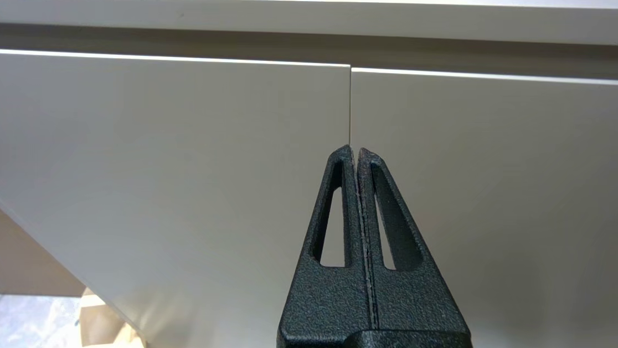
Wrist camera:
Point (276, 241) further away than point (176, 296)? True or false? False
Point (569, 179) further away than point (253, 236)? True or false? False
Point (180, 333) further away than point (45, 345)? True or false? False
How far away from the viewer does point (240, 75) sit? Point (240, 75) sits about 30.2 centimetres away.
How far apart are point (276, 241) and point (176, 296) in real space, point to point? My estimate is 31.0 centimetres.
